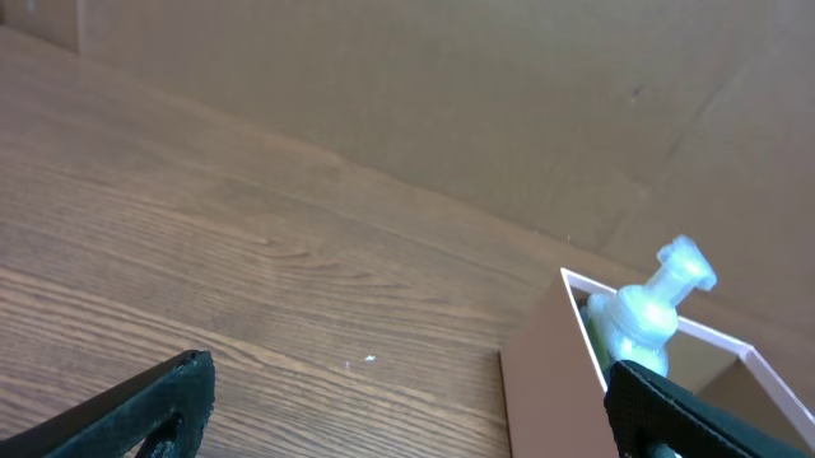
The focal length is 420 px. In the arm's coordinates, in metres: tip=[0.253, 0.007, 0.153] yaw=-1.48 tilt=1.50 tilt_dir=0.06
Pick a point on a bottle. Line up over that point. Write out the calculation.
Bottle: pixel (632, 325)
Spot straight below the gripper: below the picture
Error right in the picture ≈ 0.181 m
Error up in the picture ≈ 0.139 m
Picture right, in the arm's axes = (cos(yaw), sin(yaw)) = (cos(-1.48), sin(-1.48)) = (0.091, -0.996)
Picture up, in the arm's axes = (-sin(yaw), cos(yaw)) = (0.996, 0.091)
Move = error right * picture right + error up * picture up = 0.181 * (0.091, -0.996) + 0.139 * (0.996, 0.091) = (0.155, -0.168) m
Target = tip + move = (0.253, 0.007) + (0.155, -0.168) = (0.408, -0.161) m
Length of the move = sqrt(0.155^2 + (-0.168)^2) = 0.229 m
Lined up before moving (within 0.02 m)? 0.229 >= 0.02, so no
